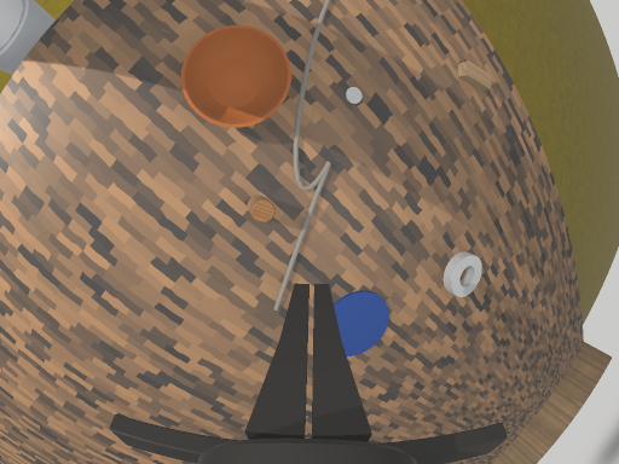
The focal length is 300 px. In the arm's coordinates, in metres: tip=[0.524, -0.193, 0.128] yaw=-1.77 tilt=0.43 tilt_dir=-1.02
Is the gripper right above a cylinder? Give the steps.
Cylinder: pixel (261, 209)
Where the gripper would land: (255, 216)
Error right in the picture ≈ 0.001 m
Error up in the picture ≈ 0.014 m
Picture right, in the arm's axes = (cos(yaw), sin(yaw)) = (cos(-1.77), sin(-1.77)) = (-0.198, -0.980)
Picture up, in the arm's axes = (-sin(yaw), cos(yaw)) = (0.980, -0.198)
Move = error right × picture right + error up × picture up = 0.001 × (-0.198, -0.980) + 0.014 × (0.980, -0.198) = (0.014, -0.004) m
Goal = tip + move = (0.524, -0.193) + (0.014, -0.004) = (0.538, -0.197) m
Distance to move = √(0.014² + (-0.004)²) = 0.015 m
Lined up (within 0.02 m)? 0.015 < 0.02, so yes
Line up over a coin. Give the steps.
Coin: pixel (353, 94)
Where the gripper would land: (255, 216)
Error right in the picture ≈ 0.102 m
Error up in the picture ≈ 0.130 m
Picture right, in the arm's axes = (cos(yaw), sin(yaw)) = (cos(-1.77), sin(-1.77)) = (-0.198, -0.980)
Picture up, in the arm's axes = (-sin(yaw), cos(yaw)) = (0.980, -0.198)
Move = error right × picture right + error up × picture up = 0.102 × (-0.198, -0.980) + 0.130 × (0.980, -0.198) = (0.107, -0.126) m
Goal = tip + move = (0.524, -0.193) + (0.107, -0.126) = (0.631, -0.319) m
Distance to move = √(0.107² + (-0.126)²) = 0.165 m
Lined up before moving (within 0.02 m)? 0.165 ≥ 0.02, so no
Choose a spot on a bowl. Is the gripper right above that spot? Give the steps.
Bowl: pixel (236, 76)
Where the gripper would land: (255, 216)
Error right in the picture ≈ -0.021 m
Error up in the picture ≈ 0.139 m
Picture right, in the arm's axes = (cos(yaw), sin(yaw)) = (cos(-1.77), sin(-1.77)) = (-0.198, -0.980)
Picture up, in the arm's axes = (-sin(yaw), cos(yaw)) = (0.980, -0.198)
Move = error right × picture right + error up × picture up = -0.021 × (-0.198, -0.980) + 0.139 × (0.980, -0.198) = (0.140, -0.007) m
Goal = tip + move = (0.524, -0.193) + (0.140, -0.007) = (0.664, -0.200) m
Distance to move = √(0.140² + (-0.007)²) = 0.140 m
Lined up (within 0.02 m)? 0.140 ≥ 0.02, so no
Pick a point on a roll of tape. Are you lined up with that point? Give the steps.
Roll of tape: pixel (467, 279)
Where the gripper would land: (255, 216)
Error right in the picture ≈ 0.301 m
Error up in the picture ≈ -0.101 m
Picture right, in the arm's axes = (cos(yaw), sin(yaw)) = (cos(-1.77), sin(-1.77)) = (-0.198, -0.980)
Picture up, in the arm's axes = (-sin(yaw), cos(yaw)) = (0.980, -0.198)
Move = error right × picture right + error up × picture up = 0.301 × (-0.198, -0.980) + (-0.101) × (0.980, -0.198) = (-0.159, -0.275) m
Goal = tip + move = (0.524, -0.193) + (-0.159, -0.275) = (0.365, -0.468) m
Distance to move = √((-0.159)² + (-0.275)²) = 0.318 m
Lined up (within 0.02 m)? 0.318 ≥ 0.02, so no
